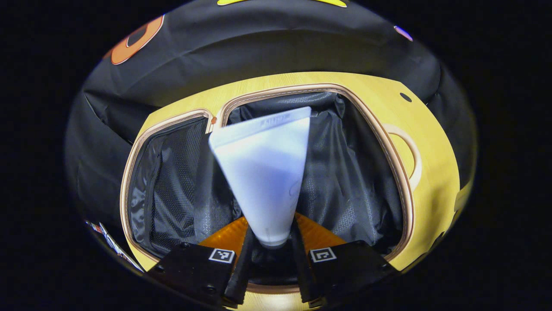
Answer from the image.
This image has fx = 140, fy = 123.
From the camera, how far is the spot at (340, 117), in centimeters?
20.9 centimeters
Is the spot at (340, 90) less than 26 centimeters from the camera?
yes
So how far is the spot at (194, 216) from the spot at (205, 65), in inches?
15.0 inches
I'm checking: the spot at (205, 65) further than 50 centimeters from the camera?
no
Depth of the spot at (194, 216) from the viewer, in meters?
0.117 meters
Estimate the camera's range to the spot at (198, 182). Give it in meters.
0.137 meters
